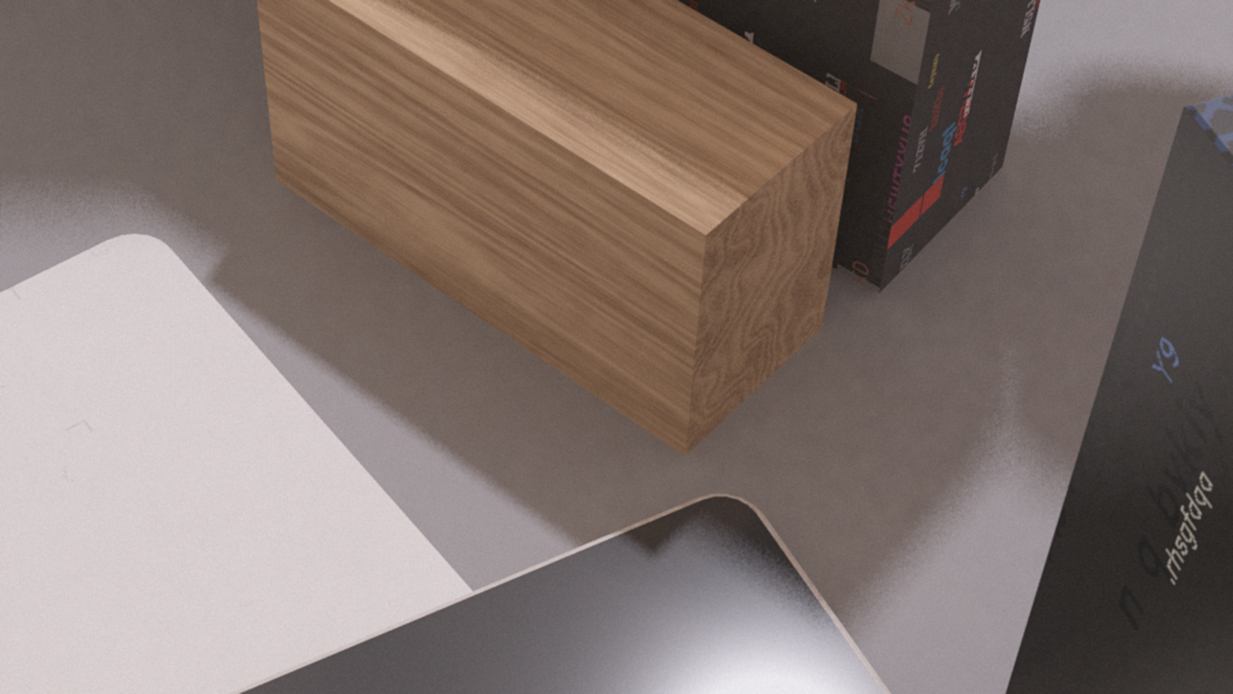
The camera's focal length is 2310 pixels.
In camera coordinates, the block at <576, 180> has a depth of 0.50 meters.
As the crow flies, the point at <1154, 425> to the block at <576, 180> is 0.18 meters.
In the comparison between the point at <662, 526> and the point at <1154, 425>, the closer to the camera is the point at <1154, 425>.
